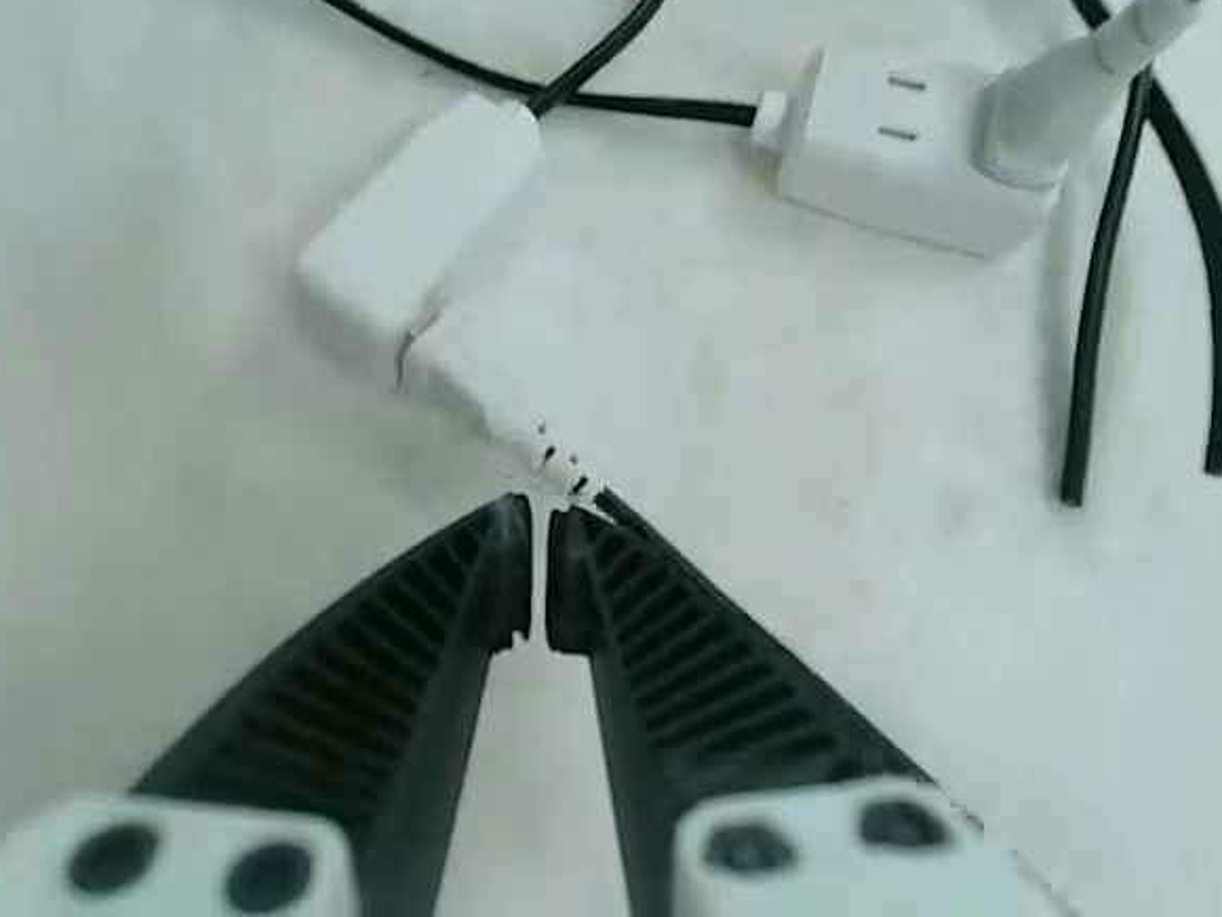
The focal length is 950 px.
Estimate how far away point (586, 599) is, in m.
0.121
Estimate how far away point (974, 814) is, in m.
0.154
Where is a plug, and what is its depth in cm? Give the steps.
Pixel: (877, 135)
Endpoints: (888, 233), (929, 61)
Apparent size = sqrt((929 - 888)**2 + (233 - 61)**2) = 177 px
Physical size ~ 3.2 cm
Distance from the camera = focal length * physical size / apparent size = 950 * 3.2 / 177 = 17.2 cm
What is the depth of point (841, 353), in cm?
18.3
